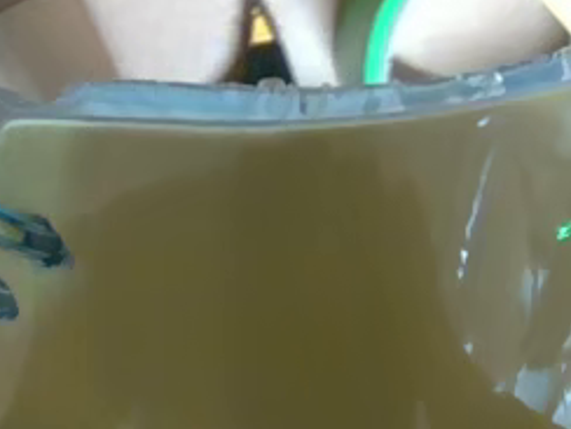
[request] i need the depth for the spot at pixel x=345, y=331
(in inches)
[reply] 2.7 in
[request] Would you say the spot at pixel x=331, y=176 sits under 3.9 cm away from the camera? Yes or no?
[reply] no
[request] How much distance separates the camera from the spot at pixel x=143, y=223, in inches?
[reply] 2.6 in
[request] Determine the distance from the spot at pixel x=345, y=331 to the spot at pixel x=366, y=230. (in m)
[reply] 0.010 m
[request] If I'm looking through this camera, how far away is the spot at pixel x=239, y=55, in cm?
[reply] 25.3 cm
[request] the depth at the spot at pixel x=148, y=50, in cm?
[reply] 24.8 cm
